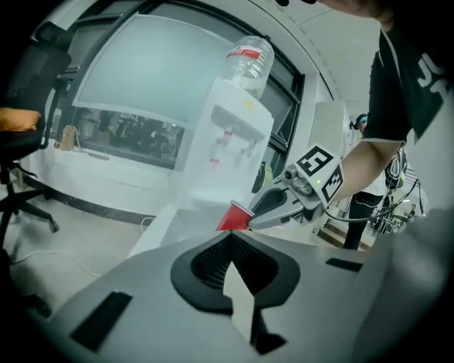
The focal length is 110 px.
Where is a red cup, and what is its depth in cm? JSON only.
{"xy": [237, 218], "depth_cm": 19.9}
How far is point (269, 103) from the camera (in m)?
1.246
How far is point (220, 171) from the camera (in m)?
0.382
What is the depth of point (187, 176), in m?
0.313
